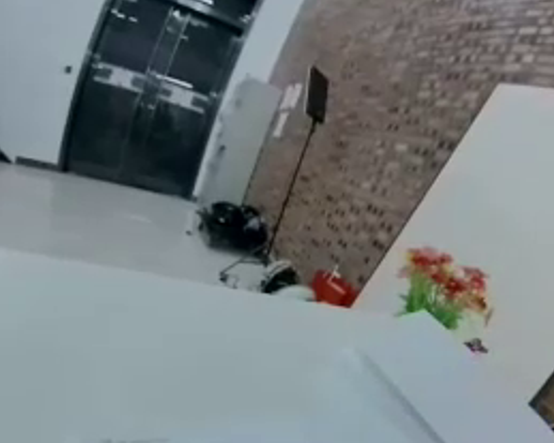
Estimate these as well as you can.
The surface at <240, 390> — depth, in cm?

29.3cm

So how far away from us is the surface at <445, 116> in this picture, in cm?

170.1cm

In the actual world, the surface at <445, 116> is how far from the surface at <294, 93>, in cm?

248.7cm

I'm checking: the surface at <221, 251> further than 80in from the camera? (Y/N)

Y

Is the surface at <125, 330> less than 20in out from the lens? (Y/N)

Y

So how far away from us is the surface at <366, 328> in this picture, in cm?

54.7cm

